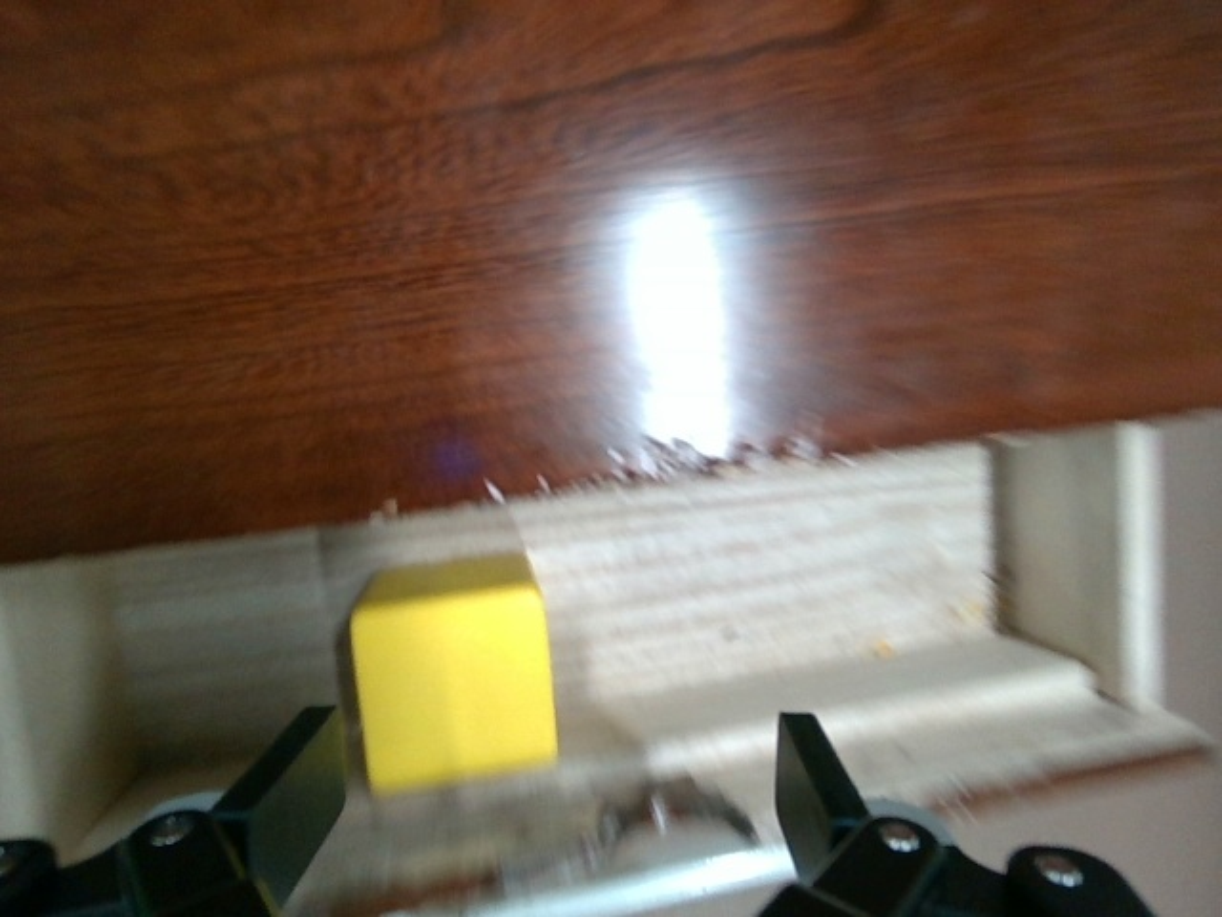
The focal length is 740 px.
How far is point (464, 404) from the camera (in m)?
0.15
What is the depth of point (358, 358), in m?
0.14
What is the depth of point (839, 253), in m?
0.16
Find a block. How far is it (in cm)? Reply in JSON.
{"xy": [451, 654], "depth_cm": 19.3}
